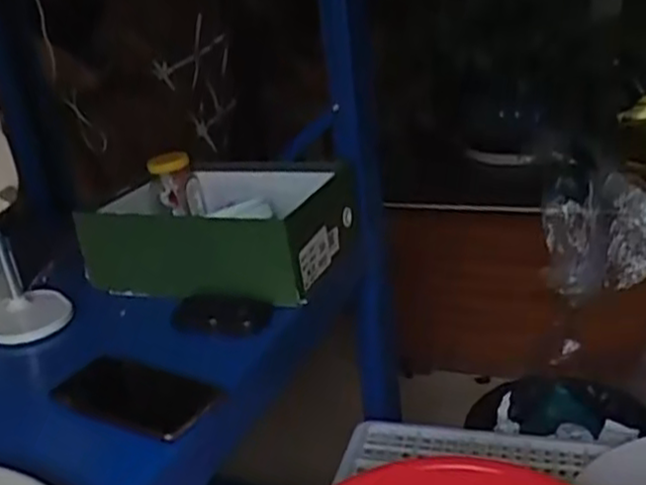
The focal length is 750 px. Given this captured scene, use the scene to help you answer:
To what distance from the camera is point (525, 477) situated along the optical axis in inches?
29.01

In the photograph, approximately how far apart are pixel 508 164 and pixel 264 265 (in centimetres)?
100.3

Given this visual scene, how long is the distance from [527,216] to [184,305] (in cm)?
92.5

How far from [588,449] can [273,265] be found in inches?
17.84

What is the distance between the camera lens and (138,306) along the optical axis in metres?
0.914

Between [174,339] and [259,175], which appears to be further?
[259,175]

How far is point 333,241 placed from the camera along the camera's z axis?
0.965 m

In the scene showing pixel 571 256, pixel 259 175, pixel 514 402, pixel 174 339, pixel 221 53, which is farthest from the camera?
pixel 221 53

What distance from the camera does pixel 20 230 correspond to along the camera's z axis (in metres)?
1.363

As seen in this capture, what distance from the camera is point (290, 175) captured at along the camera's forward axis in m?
1.023

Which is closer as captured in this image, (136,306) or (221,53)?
(136,306)

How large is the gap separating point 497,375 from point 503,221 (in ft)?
1.575

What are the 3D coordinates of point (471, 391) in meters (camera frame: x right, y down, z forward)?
(0.339, 0.341, 1.705)

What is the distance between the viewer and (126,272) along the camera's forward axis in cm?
94.4

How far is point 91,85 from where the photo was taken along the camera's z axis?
1.566m

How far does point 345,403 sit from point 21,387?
2.193 ft

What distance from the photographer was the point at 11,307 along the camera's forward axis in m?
0.925

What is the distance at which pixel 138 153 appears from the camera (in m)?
1.557

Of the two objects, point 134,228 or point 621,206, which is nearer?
point 134,228

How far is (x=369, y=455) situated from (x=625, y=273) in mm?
595

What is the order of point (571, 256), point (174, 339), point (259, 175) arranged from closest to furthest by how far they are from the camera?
point (174, 339) → point (259, 175) → point (571, 256)

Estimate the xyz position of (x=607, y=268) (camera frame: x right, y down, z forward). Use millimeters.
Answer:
(492, 45, 1287)

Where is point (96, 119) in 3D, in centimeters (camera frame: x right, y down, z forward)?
(-46.0, -25.0, 151.3)
